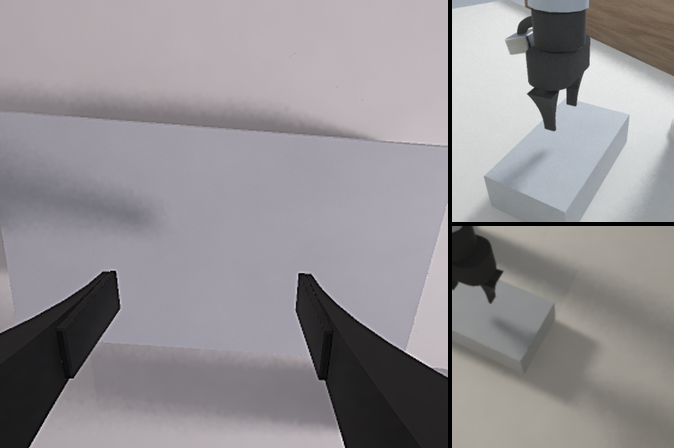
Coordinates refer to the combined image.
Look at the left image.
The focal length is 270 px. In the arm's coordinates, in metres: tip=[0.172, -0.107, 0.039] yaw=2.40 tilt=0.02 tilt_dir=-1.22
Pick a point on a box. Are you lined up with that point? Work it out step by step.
Box: pixel (215, 225)
Where the gripper would land: (218, 243)
Gap right in the image ≈ -0.002 m
Gap up in the image ≈ 0.011 m
Image right, in the arm's axes = (cos(yaw), sin(yaw)) = (cos(2.40), sin(2.40)) = (-0.737, 0.675)
Image up, in the arm's axes = (-sin(yaw), cos(yaw)) = (-0.675, -0.737)
Move = gap right * image right + gap up * image up = -0.002 * (-0.737, 0.675) + 0.011 * (-0.675, -0.737) = (-0.006, -0.009) m
Target = tip + move = (0.172, -0.107) + (-0.006, -0.009) = (0.166, -0.116) m
Distance to move = sqrt((-0.006)^2 + (-0.009)^2) = 0.011 m
Lined up (within 0.02 m)? 0.011 < 0.02, so yes
